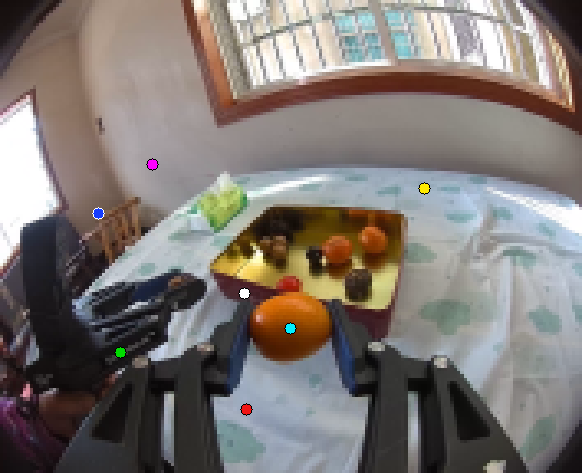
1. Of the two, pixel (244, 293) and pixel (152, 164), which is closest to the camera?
pixel (244, 293)
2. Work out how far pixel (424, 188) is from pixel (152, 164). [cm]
169.3 cm
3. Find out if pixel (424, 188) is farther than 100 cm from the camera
no
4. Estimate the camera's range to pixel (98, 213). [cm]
200.4 cm
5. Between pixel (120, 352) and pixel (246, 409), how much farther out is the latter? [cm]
8.1 cm
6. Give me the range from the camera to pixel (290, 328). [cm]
9.5 cm
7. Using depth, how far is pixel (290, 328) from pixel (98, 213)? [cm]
309.0 cm
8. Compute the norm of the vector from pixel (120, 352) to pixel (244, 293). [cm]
18.1 cm
